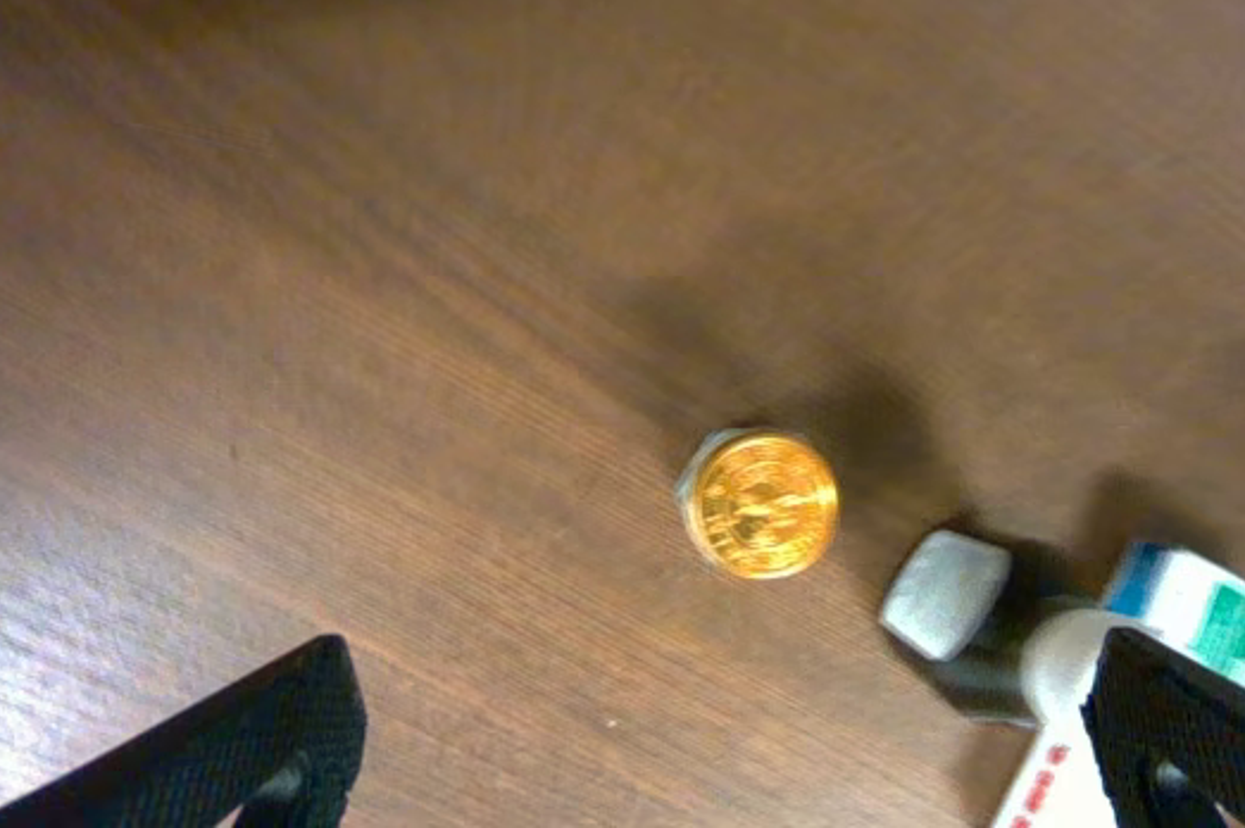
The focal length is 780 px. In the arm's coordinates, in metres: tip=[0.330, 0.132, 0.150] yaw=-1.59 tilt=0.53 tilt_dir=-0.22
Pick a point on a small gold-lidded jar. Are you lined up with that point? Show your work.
Small gold-lidded jar: pixel (760, 481)
Where the gripper would land: (675, 535)
Gap right in the image ≈ 0.021 m
Gap up in the image ≈ 0.019 m
Image right, in the arm's axes = (cos(yaw), sin(yaw)) = (cos(-1.59), sin(-1.59)) = (-0.019, -1.000)
Image up, in the arm's axes = (-sin(yaw), cos(yaw)) = (1.000, -0.019)
Move = gap right × image right + gap up × image up = 0.021 × (-0.019, -1.000) + 0.019 × (1.000, -0.019) = (0.019, -0.021) m
Goal = tip + move = (0.330, 0.132) + (0.019, -0.021) = (0.349, 0.111) m
Length of the move = √(0.019² + (-0.021)²) = 0.028 m
Lined up (within 0.02 m)? 0.028 ≥ 0.02, so no
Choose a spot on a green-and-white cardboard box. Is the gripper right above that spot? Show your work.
Green-and-white cardboard box: pixel (1210, 612)
Where the gripper would land: (675, 535)
Gap right in the image ≈ 0.171 m
Gap up in the image ≈ -0.023 m
Image right, in the arm's axes = (cos(yaw), sin(yaw)) = (cos(-1.59), sin(-1.59)) = (-0.019, -1.000)
Image up, in the arm's axes = (-sin(yaw), cos(yaw)) = (1.000, -0.019)
Move = gap right × image right + gap up × image up = 0.171 × (-0.019, -1.000) + (-0.023) × (1.000, -0.019) = (-0.026, -0.171) m
Goal = tip + move = (0.330, 0.132) + (-0.026, -0.171) = (0.304, -0.039) m
Length of the move = √((-0.026)² + (-0.171)²) = 0.173 m
Lined up (within 0.02 m)? 0.173 ≥ 0.02, so no
